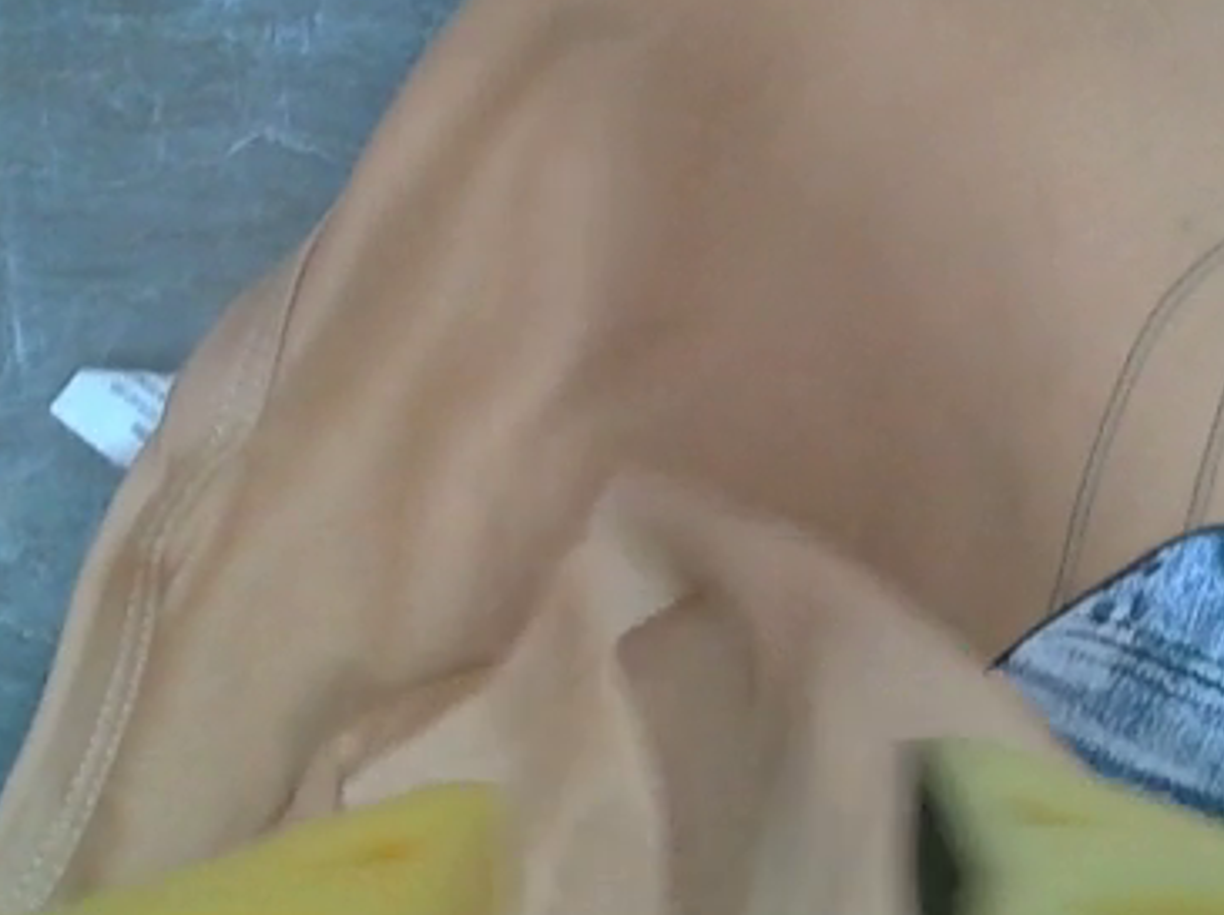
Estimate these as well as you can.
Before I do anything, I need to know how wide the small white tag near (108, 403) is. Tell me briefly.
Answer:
About 1.4 centimeters across.
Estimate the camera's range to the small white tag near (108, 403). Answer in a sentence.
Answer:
It's roughly 20.0 centimeters from the lens.
